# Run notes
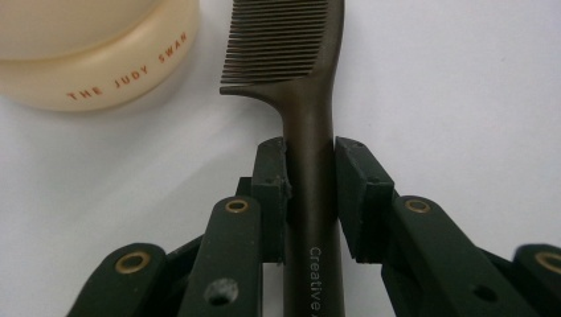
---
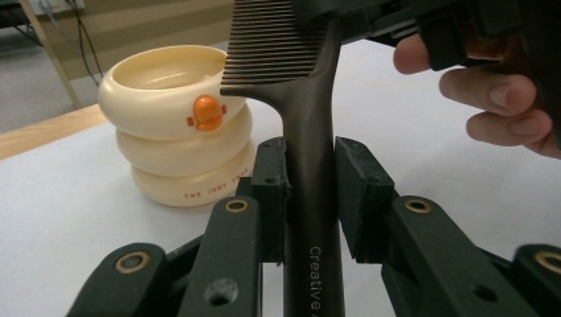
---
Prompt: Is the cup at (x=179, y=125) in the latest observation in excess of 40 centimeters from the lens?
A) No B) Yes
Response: A

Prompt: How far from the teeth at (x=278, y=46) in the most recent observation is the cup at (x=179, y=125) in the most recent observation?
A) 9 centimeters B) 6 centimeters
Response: A

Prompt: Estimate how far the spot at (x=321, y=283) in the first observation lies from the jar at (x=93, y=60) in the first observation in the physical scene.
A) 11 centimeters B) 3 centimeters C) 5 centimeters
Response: A

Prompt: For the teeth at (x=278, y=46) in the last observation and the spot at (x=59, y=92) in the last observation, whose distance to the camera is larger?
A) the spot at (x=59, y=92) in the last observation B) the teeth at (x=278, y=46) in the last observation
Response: A

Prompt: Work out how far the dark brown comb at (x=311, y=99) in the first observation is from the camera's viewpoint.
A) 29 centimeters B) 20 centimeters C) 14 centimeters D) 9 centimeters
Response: D

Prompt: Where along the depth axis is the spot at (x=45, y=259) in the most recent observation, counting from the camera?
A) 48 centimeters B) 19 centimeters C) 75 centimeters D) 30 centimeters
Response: B

